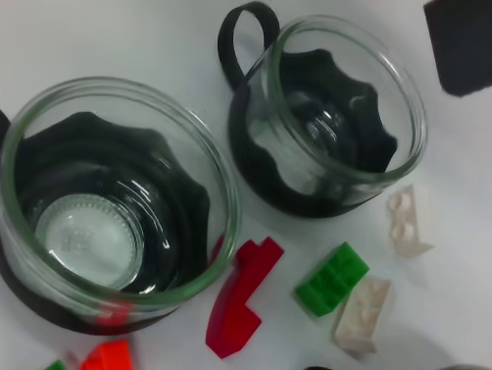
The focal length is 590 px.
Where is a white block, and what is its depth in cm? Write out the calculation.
Position in the image: (409, 205)
Opposite edges: (407, 188), (414, 256)
Apparent size = sqrt((414 - 407)^2 + (256 - 188)^2) = 68 px
Physical size: about 3.5 cm
Depth = focal length * physical size / apparent size = 590 * 3.5 / 68 = 30.4 cm
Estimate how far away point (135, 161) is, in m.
0.217
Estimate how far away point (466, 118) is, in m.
0.343
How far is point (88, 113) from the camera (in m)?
0.199
